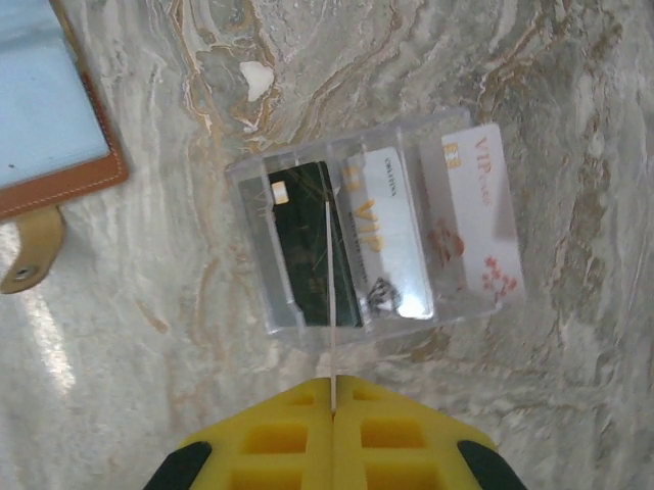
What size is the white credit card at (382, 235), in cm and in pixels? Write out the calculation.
Physical size ~ 8.6 cm
Edges: (363, 153), (402, 316)
Apparent size = sqrt((402 - 363)**2 + (316 - 153)**2) = 168 px
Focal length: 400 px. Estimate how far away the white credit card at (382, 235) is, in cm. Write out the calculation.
Distance = focal length * physical size / apparent size = 400 * 8.6 / 168 = 20.5 cm
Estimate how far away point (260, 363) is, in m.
0.244
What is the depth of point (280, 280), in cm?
23.2
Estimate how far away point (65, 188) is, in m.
0.207
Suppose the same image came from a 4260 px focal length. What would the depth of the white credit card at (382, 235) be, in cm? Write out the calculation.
Distance = focal length * physical size / apparent size = 4260 * 8.6 / 168 = 218.1 cm
